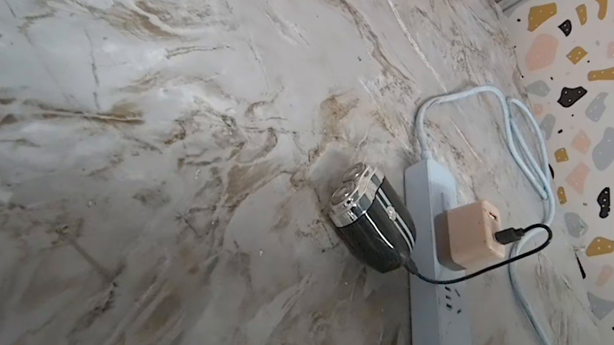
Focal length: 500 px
How wide does the hand have to open to take the beige charger? In m, please.
0.042 m
What's the z-distance of the beige charger from the camera? In m, please.
0.378 m
